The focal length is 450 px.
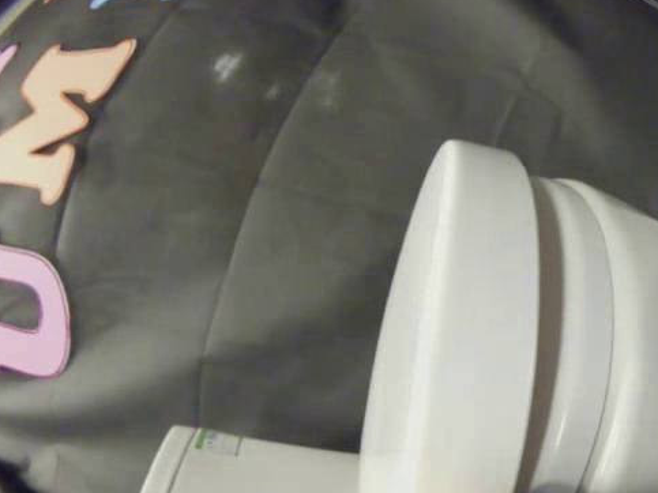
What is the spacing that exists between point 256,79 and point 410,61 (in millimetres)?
265

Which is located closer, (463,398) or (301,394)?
(463,398)

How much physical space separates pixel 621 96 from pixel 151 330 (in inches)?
37.76

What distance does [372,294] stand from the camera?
0.720 metres

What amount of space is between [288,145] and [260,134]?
57 mm

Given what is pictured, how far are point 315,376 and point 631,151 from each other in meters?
0.714

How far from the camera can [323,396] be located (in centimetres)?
73.3

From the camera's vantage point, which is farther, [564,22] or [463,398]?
[564,22]

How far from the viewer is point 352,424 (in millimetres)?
729

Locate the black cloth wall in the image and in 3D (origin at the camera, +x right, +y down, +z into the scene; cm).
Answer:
[300,180], at (-5.3, -12.3, 73.5)

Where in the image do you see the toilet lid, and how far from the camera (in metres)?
(450, 357), 0.125 metres

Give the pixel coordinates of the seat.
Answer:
[566,316]

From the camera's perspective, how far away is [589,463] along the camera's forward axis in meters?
0.104

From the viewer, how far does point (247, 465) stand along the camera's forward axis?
525 millimetres

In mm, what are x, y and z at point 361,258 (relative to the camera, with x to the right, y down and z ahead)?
(53, 22, 722)

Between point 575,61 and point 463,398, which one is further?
point 575,61

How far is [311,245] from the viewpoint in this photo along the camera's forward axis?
0.731m

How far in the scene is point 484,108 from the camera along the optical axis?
27.42 inches

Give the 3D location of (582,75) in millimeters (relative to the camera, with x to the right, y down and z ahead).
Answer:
(399, -383, 668)

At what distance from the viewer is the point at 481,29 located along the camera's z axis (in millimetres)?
700
